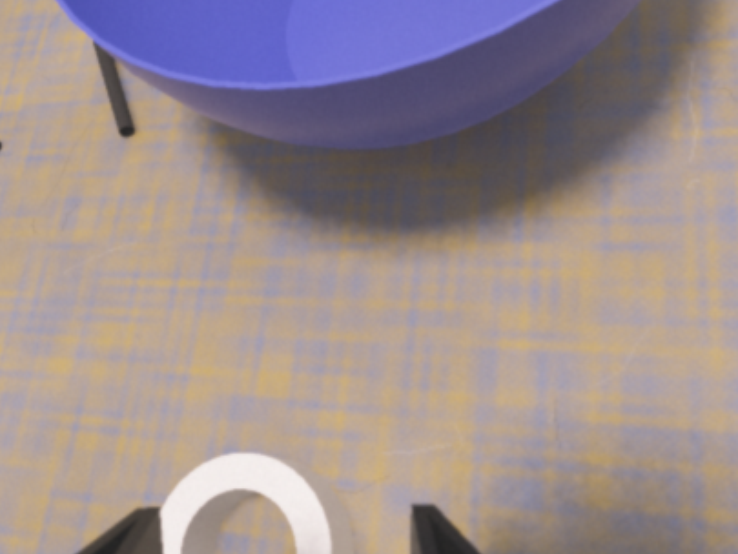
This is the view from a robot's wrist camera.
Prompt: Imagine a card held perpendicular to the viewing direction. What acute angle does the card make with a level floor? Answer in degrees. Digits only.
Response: 25

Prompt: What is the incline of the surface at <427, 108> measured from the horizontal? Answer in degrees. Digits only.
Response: 77

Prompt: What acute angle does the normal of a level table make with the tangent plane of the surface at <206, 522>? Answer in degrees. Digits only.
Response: 0

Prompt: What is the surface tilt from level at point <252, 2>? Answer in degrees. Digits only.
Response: 49

